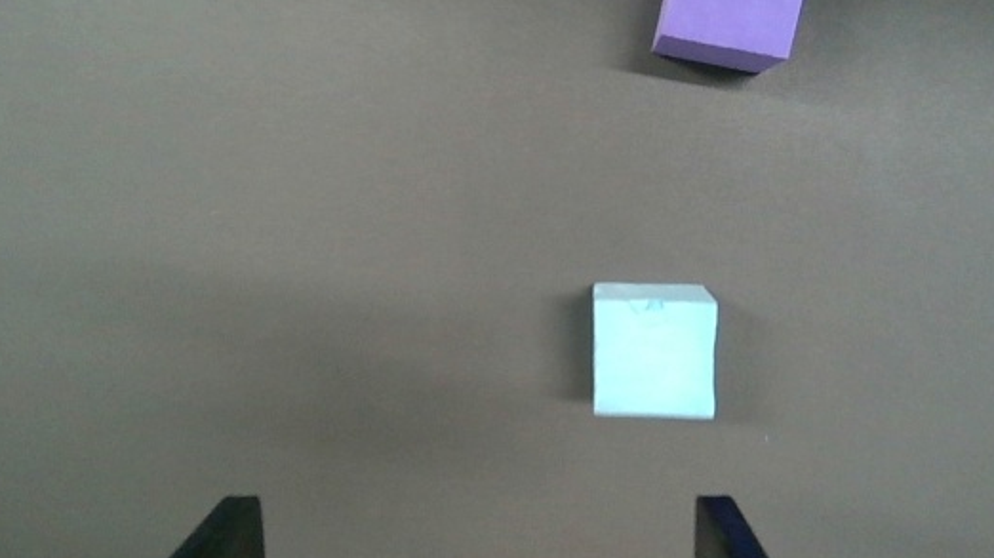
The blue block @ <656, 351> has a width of 0.063 m.
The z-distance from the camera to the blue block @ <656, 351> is 0.386 m.
